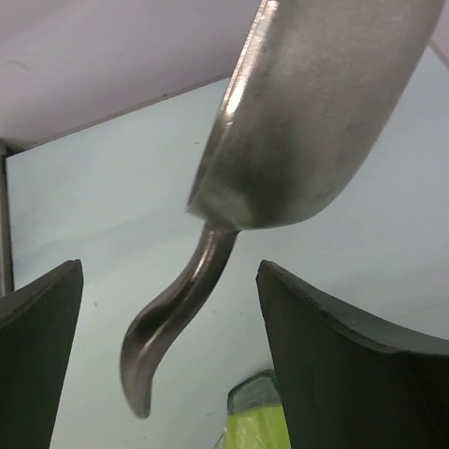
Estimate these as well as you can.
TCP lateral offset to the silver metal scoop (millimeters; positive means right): +40
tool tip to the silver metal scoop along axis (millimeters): 9
